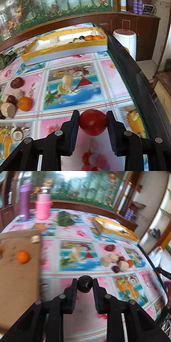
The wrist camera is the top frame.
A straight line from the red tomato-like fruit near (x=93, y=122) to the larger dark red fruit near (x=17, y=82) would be 247 mm long.
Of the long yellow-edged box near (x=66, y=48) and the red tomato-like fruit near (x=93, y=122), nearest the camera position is the red tomato-like fruit.
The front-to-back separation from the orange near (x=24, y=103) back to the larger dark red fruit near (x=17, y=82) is 57 mm.
